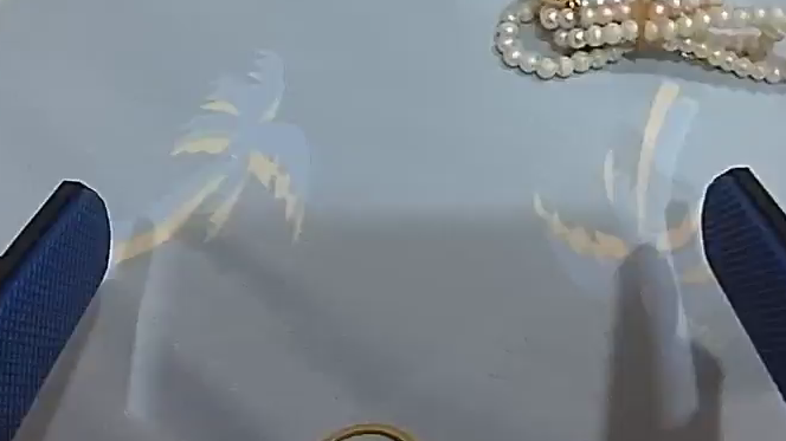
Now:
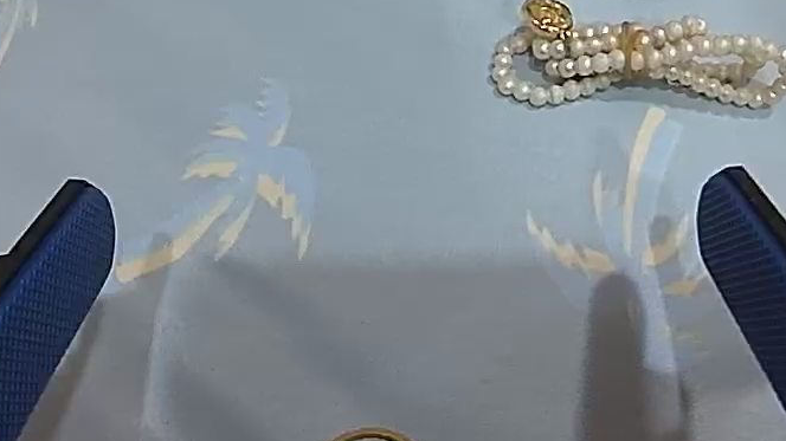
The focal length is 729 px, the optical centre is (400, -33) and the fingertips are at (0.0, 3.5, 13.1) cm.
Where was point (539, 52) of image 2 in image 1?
[546, 21]
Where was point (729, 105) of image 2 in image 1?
[747, 80]
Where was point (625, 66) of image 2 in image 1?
[638, 37]
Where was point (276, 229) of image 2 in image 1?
[269, 210]
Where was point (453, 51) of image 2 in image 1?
[456, 19]
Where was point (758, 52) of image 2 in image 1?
[778, 24]
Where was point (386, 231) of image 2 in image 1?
[385, 211]
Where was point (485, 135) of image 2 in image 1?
[490, 108]
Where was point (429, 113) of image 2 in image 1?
[430, 86]
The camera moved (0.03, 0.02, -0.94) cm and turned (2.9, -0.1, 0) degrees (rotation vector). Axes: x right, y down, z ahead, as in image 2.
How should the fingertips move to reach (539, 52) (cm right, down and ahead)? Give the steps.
Match in image 1: (546, 21)
Lens distortion: small
With the camera's turn undone = (546, 21) rotated by (-2.9, 0.1, 0) degrees = (548, 58)
Disparity in x = 548 − 539 = 9 px, too small to triangulate
Depth by eye ≈ 16.3 cm
Right of the camera = (x − centre x) × depth / focal length = (539 − 400) × 16.3 / 729 = 3.1 cm
Down from the camera = (y − centre y) × depth / focal length = (52 − (-33)) × 16.3 / 729 = 1.9 cm
From the fingertips = (right, down, depth) − fingertips = (3.1, 1.9, 16.3) − (0.0, 3.5, 13.1) = (3.1, -1.6, 3.2) cm
If I closed now, would that point be between the fingertips? no
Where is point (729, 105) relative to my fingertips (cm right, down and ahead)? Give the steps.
Match in image 1: (747, 80)
Lens distortion: large, but it has little effect on this depth
With the camera's turn undone = (747, 80) rotated by (-2.9, 0.1, 0) degrees = (752, 118)
Disparity in x = 752 − 729 = 23 px
Pixels from centre = 752 − 400 = 352 px
Depth = (focal length × move right − pixels from centre × move ahead) / disparity = (729 × 0.03 − 352 × (-0.94)) / 23 = (21.87 − (-330.88)) / 23 = 352.75 / 23 = 15.3 cm
Right of the camera ≈ 7.6 cm
Down from the camera ≈ 3.2 cm
From the fingertips = (right, down, depth) − fingertips = (7.6, 3.2, 15.3) − (0.0, 3.5, 13.1) = (7.6, -0.3, 2.2) cm
If I closed now, would that point be between the fingertips? no
